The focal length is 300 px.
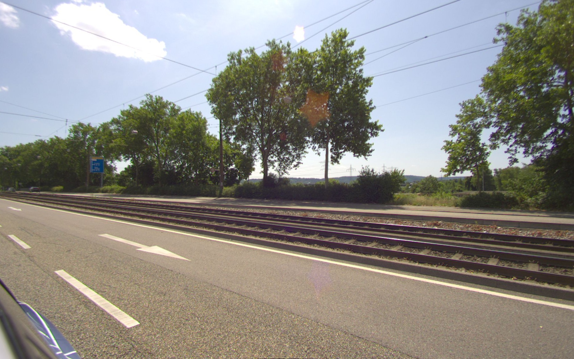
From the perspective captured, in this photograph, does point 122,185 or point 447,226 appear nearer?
point 447,226

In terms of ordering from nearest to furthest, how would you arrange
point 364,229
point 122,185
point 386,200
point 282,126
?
point 364,229 → point 386,200 → point 282,126 → point 122,185

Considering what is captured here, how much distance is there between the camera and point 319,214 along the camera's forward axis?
1439 centimetres

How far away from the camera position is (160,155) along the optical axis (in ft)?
177

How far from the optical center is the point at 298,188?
3222 cm

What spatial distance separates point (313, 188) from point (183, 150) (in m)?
26.7

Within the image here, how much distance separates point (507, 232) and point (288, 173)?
29.6m

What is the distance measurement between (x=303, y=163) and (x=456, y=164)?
54.3 feet

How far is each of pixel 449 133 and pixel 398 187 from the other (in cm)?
571

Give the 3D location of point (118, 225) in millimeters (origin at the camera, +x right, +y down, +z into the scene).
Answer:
(-6083, 1699, 11040)

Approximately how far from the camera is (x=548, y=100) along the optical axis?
17.6 metres

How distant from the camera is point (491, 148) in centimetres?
2257

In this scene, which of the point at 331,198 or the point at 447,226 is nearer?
the point at 447,226

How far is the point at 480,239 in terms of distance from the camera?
7.96 metres

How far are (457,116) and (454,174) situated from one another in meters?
4.89

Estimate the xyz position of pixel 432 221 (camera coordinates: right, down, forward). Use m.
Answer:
(5.71, 1.58, 11.36)

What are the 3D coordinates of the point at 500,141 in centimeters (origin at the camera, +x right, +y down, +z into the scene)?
(1603, -262, 2201)

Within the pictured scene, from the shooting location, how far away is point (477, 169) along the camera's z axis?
74.0 feet

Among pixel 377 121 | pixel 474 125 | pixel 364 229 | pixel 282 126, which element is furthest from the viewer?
pixel 282 126

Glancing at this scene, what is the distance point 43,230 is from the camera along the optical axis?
10068 millimetres

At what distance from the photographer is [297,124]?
29318 millimetres

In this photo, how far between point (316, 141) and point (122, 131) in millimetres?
42267

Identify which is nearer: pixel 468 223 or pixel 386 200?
pixel 468 223
